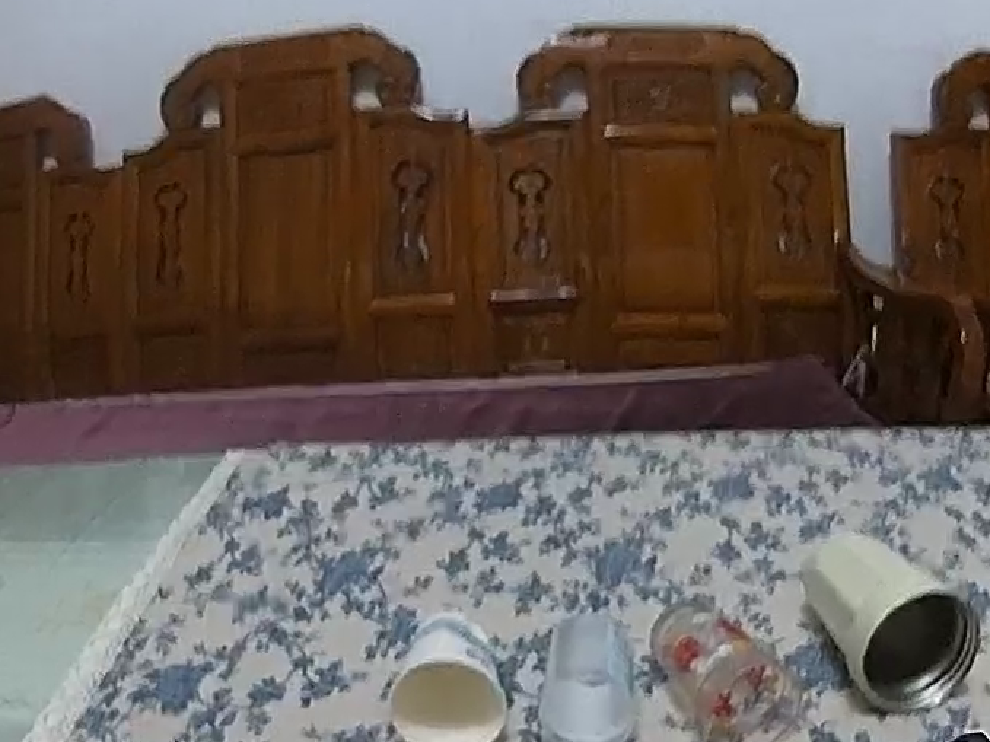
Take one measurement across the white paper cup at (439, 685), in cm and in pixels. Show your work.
Actual span ≈ 6.4 cm
Edge pixels: (394, 685), (500, 685)
Span in pixels = 500 - 394 = 106 px
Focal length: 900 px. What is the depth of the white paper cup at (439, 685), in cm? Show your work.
Depth = focal length * actual span / span in pixels = 900 * 6.4 / 106 = 54.3 cm
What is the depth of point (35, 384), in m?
1.631
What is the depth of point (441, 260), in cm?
160.1
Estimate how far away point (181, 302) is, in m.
1.610
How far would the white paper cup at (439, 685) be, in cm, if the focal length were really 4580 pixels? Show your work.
Depth = focal length * actual span / span in pixels = 4580 * 6.4 / 106 = 276.5 cm
